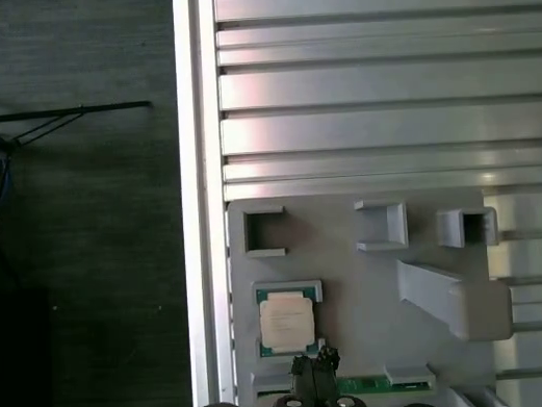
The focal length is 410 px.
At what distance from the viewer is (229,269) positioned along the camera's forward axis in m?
0.357

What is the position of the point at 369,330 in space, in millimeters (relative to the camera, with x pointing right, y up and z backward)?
(83, -107, -342)

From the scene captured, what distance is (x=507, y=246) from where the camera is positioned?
348 millimetres

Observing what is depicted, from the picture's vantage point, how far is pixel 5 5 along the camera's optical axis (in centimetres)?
128.1

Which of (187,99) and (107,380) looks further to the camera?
(107,380)

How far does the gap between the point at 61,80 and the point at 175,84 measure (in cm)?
34.6

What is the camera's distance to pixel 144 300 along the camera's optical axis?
3.925 ft

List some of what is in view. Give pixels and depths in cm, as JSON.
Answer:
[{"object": "cpu", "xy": [288, 321], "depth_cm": 33.0}, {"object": "narrow green memory stick", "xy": [371, 382], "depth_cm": 32.9}]

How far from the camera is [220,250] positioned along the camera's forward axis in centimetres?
35.9

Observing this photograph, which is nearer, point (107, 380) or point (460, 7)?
point (460, 7)

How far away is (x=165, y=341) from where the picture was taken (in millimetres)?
1186

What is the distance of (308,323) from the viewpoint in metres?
0.329

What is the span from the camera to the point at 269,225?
0.352 meters

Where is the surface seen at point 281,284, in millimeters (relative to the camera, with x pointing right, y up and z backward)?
(9, -66, -336)

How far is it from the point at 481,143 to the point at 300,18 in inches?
7.64

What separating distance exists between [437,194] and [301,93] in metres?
0.146

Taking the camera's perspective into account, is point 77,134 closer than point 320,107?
No

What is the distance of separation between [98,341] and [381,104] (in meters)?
1.135
